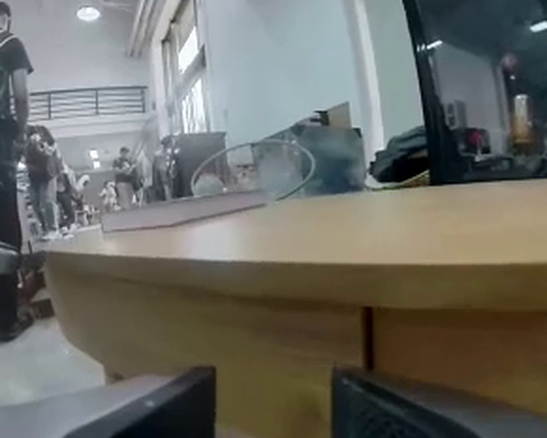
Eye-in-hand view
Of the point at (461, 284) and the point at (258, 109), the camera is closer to the point at (461, 284).
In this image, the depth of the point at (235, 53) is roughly 9.7 ft.
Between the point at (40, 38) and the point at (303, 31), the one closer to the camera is the point at (303, 31).
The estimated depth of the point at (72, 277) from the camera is 0.8 ft.
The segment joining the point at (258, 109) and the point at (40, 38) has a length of 22.0 ft.
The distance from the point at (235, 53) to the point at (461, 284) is 11.5 ft.
